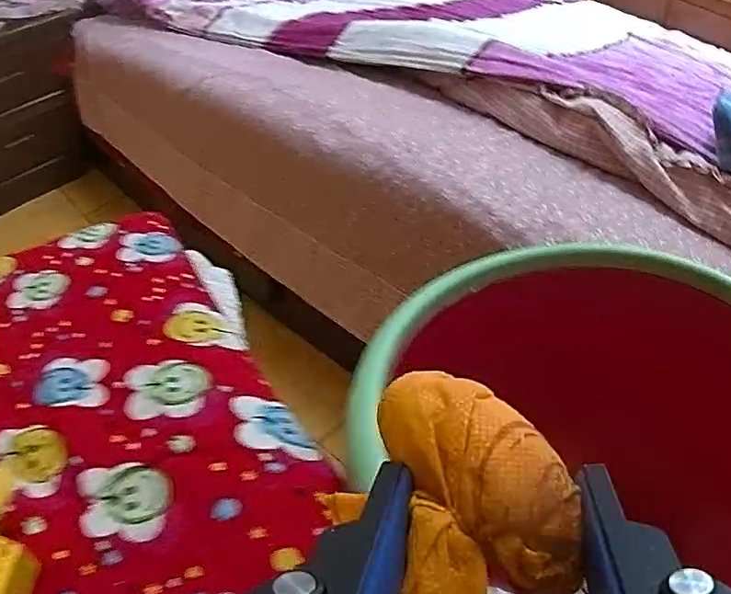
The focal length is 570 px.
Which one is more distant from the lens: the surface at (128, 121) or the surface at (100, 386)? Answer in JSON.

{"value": "surface at (128, 121)"}

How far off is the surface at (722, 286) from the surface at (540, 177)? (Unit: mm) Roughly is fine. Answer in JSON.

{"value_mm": 421}

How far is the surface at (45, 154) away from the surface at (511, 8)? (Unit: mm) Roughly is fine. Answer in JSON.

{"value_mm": 1409}

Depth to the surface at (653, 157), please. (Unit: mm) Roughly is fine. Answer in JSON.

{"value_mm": 599}

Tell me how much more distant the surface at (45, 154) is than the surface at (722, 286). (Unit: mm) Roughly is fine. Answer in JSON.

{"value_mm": 1180}

